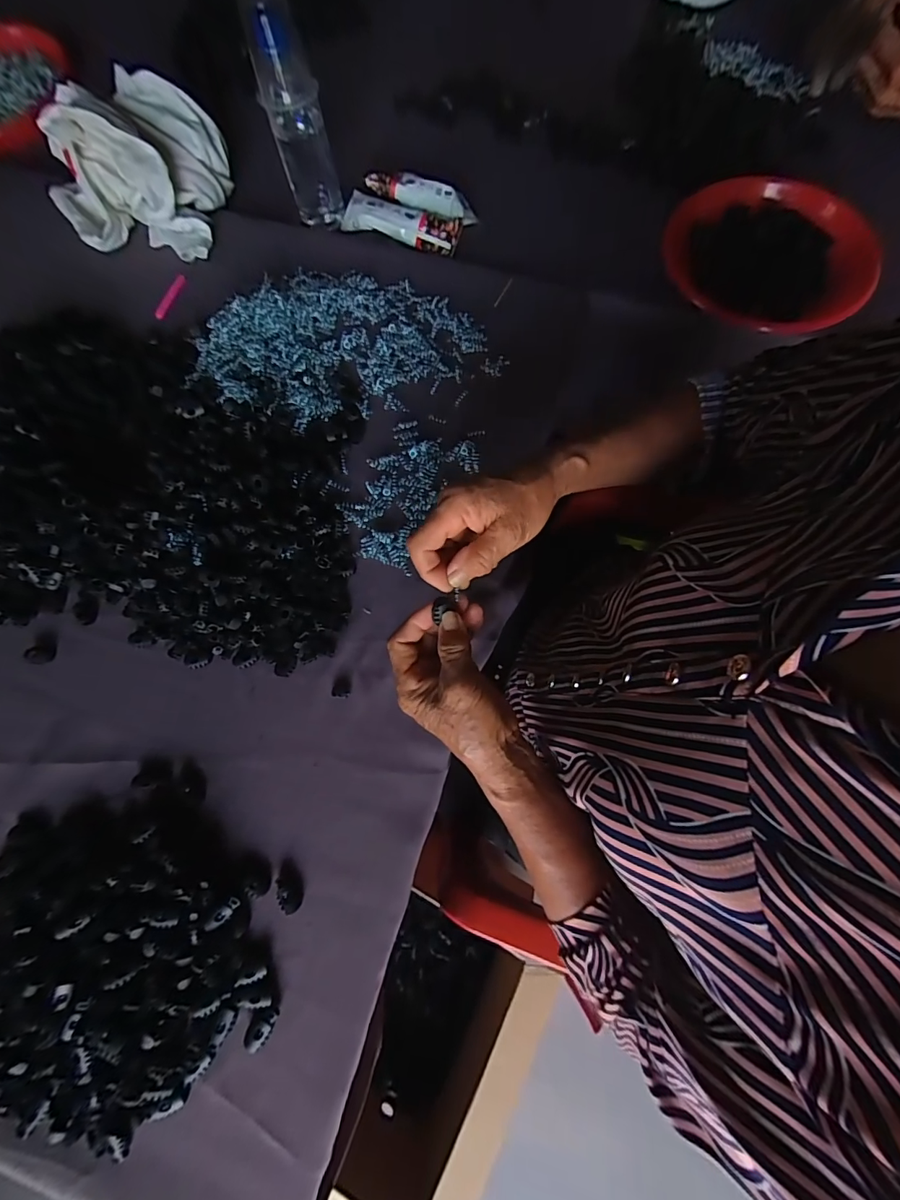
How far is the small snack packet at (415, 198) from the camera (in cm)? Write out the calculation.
Opposite edges: (363, 180), (477, 217)
Actual size ≈ 14.9 cm
Size in pixels = sqrt((477 - 363)^2 + (217 - 180)^2) = 120 px
Focal length ≈ 440 px
Distance = focal length * actual size / size in pixels = 440 * 14.9 / 120 = 54.6 cm
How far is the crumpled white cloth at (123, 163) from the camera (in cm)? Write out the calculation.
Opposite edges: (49, 188), (232, 188)
Actual size ≈ 21.5 cm
Size in pixels = 232 - 49 = 183 px
Distance = focal length * actual size / size in pixels = 440 * 21.5 / 183 = 51.7 cm
